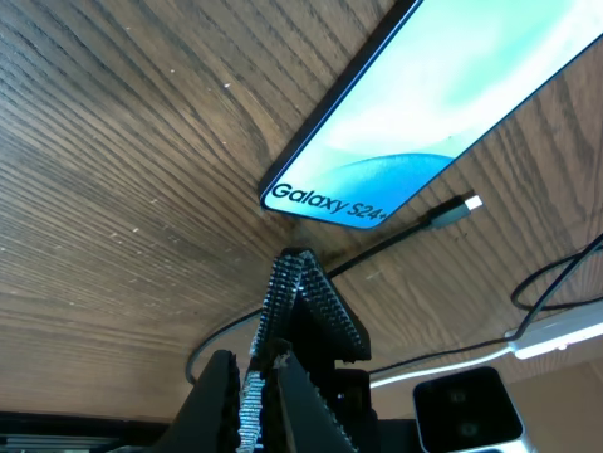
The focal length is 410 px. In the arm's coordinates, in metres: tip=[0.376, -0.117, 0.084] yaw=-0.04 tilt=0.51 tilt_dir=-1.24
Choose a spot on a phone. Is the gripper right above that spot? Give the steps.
Phone: pixel (456, 58)
Going straight down, the gripper lands at: (189, 119)
Offset right in the picture ≈ 0.092 m
Offset up in the picture ≈ 0.021 m
Picture right, in the arm's axes = (cos(yaw), sin(yaw)) = (cos(-0.04), sin(-0.04)) = (0.999, -0.040)
Picture up, in the arm's axes = (-sin(yaw), cos(yaw)) = (0.040, 0.999)
Move = offset right * picture right + offset up * picture up = 0.092 * (0.999, -0.040) + 0.021 * (0.040, 0.999) = (0.093, 0.017) m
Target = tip + move = (0.376, -0.117) + (0.093, 0.017) = (0.469, -0.100) m
Length of the move = sqrt(0.093^2 + 0.017^2) = 0.095 m
Lined up (within 0.02 m)? 0.095 >= 0.02, so no
